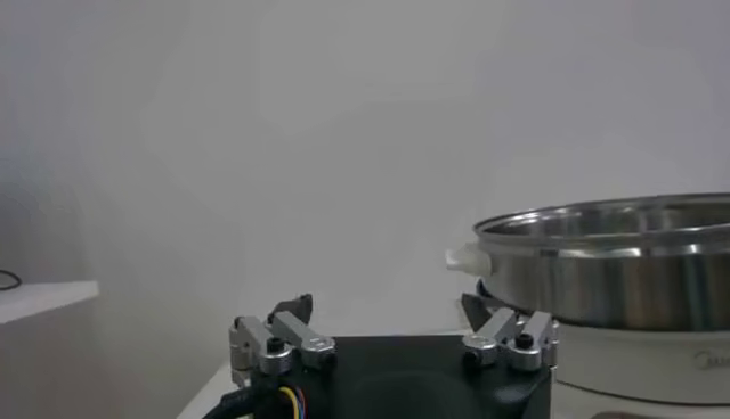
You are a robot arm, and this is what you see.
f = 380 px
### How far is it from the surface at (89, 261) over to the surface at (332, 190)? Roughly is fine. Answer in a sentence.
The distance from the surface at (89, 261) to the surface at (332, 190) is 19 inches.

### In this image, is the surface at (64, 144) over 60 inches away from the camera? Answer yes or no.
No

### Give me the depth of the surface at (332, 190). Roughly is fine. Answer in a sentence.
Seen from the camera, the surface at (332, 190) lies at a depth of 27 inches.

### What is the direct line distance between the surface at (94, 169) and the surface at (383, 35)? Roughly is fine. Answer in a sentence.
distance from the surface at (94, 169) to the surface at (383, 35) is roughly 23 inches

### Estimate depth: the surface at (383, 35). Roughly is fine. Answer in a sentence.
From where the picture was taken, the surface at (383, 35) is about 26 inches away.

